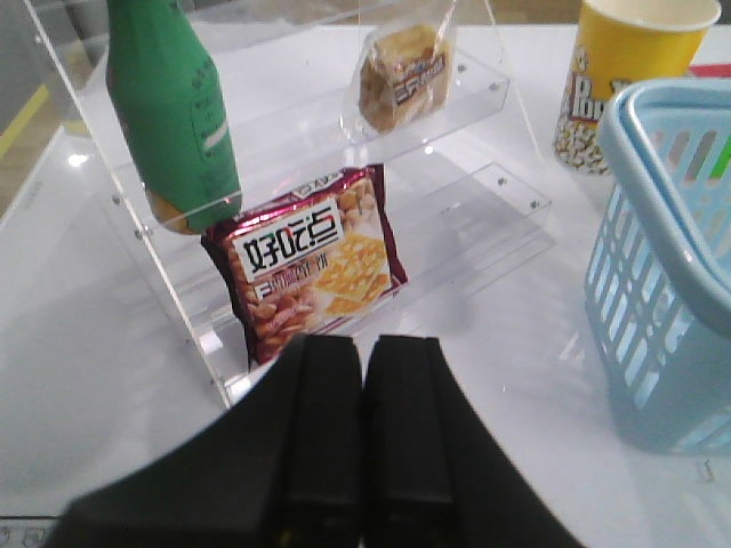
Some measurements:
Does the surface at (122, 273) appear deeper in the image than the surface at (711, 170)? Yes
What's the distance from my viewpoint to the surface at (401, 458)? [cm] Looking through the camera, the surface at (401, 458) is about 7.8 centimeters away.
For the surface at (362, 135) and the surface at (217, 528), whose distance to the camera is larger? Between the surface at (362, 135) and the surface at (217, 528), the one lying at greater depth is the surface at (362, 135).
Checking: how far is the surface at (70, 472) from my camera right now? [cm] The camera is separated from the surface at (70, 472) by 38.5 centimeters.
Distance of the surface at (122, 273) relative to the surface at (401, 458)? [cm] The real-world distance between the surface at (401, 458) and the surface at (122, 273) is approximately 48.9 centimeters.
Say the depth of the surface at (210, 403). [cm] The image puts the surface at (210, 403) at a depth of 42.0 centimeters.
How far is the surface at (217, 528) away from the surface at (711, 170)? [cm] The real-world distance between the surface at (217, 528) and the surface at (711, 170) is approximately 46.9 centimeters.
